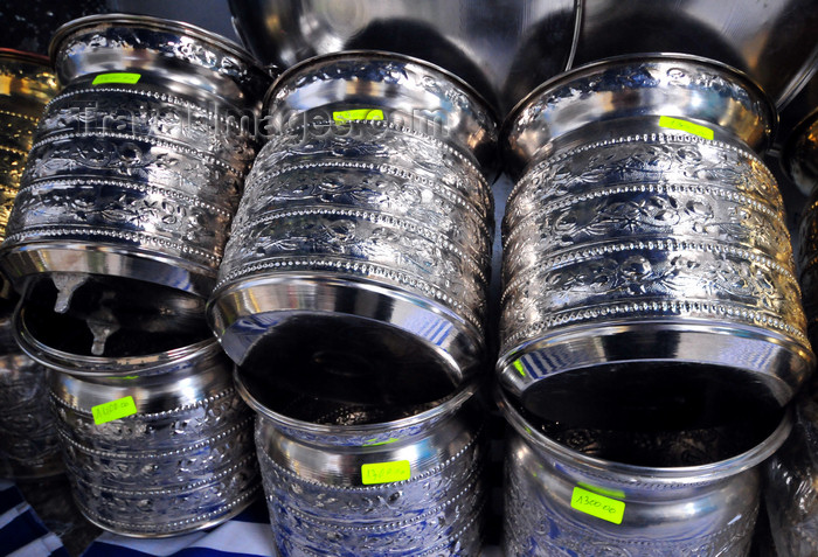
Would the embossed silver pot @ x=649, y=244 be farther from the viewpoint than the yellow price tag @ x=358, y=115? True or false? false
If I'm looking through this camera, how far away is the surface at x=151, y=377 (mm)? about 431 millimetres
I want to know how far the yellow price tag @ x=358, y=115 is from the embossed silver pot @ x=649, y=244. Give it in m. about 0.157 metres
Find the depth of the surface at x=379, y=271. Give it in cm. about 31.9 centimetres
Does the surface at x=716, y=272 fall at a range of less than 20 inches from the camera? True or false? true
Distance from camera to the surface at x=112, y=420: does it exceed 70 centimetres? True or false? false
